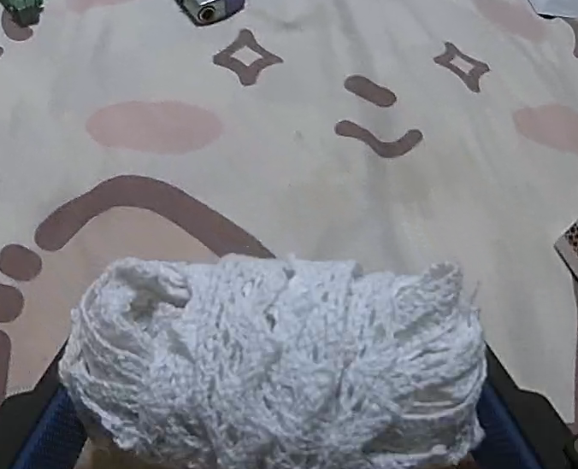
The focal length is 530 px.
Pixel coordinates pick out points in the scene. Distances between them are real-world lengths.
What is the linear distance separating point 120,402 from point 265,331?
2.9cm

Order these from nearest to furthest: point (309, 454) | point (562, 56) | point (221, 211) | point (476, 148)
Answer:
point (309, 454) < point (221, 211) < point (476, 148) < point (562, 56)

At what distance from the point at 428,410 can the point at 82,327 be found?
64mm

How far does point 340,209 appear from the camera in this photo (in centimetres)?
16.6

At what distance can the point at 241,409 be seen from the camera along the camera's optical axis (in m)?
0.080

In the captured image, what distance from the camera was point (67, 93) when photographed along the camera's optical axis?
0.612 feet

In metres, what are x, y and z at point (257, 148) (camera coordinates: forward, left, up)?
(0.178, 0.011, 0.029)

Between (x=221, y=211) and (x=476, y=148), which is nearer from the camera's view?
(x=221, y=211)

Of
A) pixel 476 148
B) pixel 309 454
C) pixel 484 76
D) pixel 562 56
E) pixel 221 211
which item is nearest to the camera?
pixel 309 454

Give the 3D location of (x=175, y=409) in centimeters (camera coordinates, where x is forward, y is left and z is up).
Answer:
(8.3, 1.9, -2.9)

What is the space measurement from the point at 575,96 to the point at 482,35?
0.184ft

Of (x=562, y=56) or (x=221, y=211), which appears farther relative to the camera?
(x=562, y=56)

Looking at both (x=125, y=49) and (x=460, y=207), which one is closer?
(x=460, y=207)

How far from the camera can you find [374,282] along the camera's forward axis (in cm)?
9.5

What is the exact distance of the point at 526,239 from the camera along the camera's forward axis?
168 millimetres

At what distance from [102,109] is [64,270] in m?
0.069

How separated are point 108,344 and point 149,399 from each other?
0.040 ft

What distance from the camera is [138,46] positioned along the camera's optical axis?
20.5cm

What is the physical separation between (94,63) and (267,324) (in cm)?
15.9

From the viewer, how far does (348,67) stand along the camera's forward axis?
0.209 m

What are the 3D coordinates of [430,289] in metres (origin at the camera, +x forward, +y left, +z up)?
(0.093, -0.026, -0.010)

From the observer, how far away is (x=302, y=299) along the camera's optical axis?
0.091 meters

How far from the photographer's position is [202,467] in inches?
3.44
